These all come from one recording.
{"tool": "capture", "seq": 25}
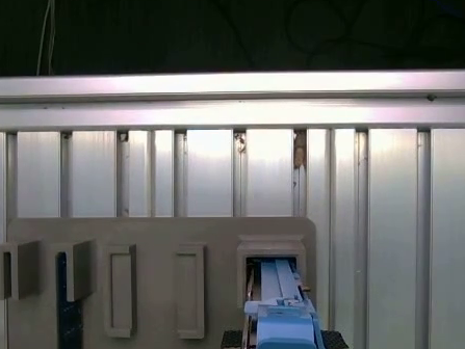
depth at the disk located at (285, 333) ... 115mm
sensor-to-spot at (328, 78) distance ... 267mm
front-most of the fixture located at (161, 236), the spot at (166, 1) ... The fixture located at (161, 236)
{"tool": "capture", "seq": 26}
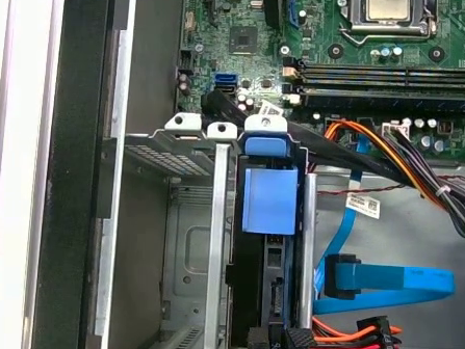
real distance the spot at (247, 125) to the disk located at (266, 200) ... 31mm
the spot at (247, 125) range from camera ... 170mm
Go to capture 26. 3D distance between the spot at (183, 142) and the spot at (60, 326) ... 92mm
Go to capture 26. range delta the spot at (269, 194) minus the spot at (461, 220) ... -65mm
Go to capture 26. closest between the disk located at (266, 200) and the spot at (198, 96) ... The disk located at (266, 200)
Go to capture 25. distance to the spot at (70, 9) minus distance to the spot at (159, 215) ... 874mm
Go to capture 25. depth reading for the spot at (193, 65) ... 1099mm
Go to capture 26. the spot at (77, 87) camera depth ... 164mm
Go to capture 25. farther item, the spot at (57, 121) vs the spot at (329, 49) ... The spot at (329, 49)
